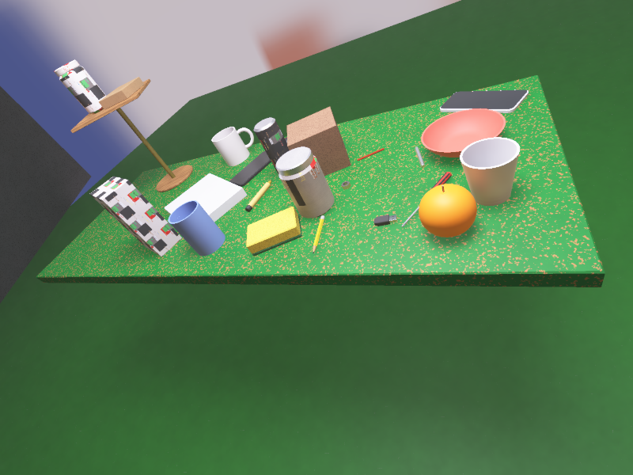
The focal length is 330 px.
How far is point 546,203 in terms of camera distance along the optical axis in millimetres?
448

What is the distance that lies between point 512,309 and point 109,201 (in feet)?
4.15

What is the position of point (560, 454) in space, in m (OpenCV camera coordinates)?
(0.640, 0.567, 0.857)

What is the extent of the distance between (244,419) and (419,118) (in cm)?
121.7

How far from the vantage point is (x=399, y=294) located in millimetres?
1386

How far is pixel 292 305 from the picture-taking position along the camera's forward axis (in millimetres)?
1580

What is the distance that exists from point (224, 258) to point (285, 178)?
0.689 feet

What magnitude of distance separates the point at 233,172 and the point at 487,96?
0.65 meters

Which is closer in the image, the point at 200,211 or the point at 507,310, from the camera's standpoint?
the point at 200,211

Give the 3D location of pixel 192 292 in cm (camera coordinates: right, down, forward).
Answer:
(-74.0, 32.9, 195.6)

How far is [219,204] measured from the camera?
2.530 ft

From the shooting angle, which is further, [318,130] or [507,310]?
[507,310]

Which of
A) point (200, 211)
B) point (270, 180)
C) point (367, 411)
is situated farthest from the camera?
point (367, 411)

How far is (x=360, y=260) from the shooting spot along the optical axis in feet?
1.67

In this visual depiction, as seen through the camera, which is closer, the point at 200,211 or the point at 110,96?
the point at 200,211

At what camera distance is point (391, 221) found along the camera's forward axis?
1.752 feet

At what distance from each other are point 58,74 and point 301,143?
0.67 meters

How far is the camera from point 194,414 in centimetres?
136.7

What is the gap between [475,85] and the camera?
2.38 meters

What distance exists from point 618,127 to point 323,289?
1610 millimetres

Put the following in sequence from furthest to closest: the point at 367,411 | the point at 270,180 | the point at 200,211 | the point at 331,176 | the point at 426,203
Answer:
the point at 367,411, the point at 270,180, the point at 331,176, the point at 200,211, the point at 426,203

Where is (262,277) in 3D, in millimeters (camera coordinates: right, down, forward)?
(-96, 71, 579)

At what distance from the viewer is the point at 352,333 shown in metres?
1.34
